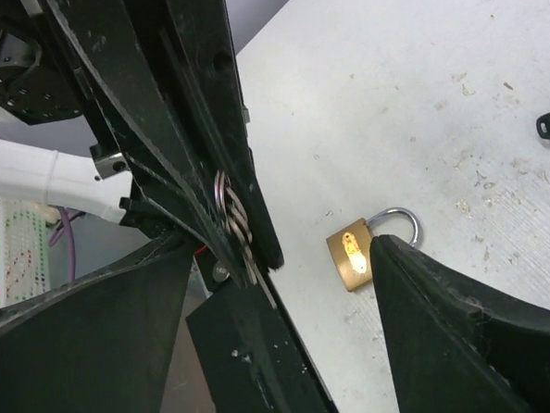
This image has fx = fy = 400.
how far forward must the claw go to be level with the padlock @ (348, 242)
6.3 in

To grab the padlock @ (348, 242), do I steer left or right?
Right

